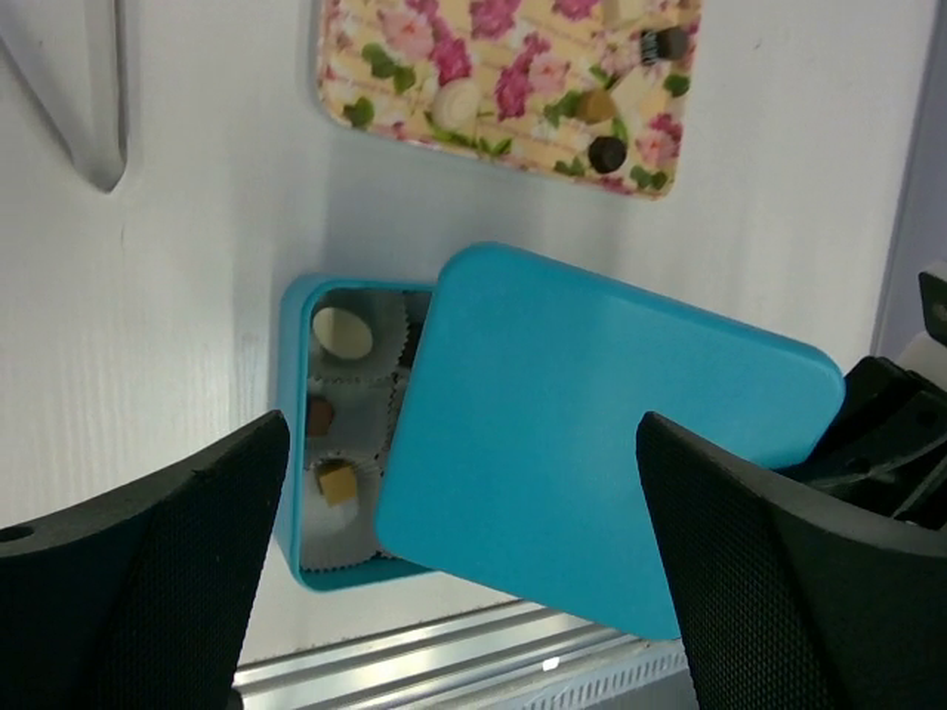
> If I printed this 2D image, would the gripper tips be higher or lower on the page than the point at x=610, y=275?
In the 2D image, the gripper tips appear lower than the point at x=610, y=275.
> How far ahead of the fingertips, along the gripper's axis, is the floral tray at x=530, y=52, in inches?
13.4 inches in the pointing direction.
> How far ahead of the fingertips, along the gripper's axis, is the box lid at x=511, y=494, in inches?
1.7 inches in the pointing direction.
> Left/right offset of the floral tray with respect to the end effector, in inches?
I'd say 1.8 inches right.
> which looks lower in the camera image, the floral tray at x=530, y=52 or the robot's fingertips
In the camera image, the robot's fingertips appear lower than the floral tray at x=530, y=52.
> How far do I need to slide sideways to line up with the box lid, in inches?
It comes to 0.8 inches right.
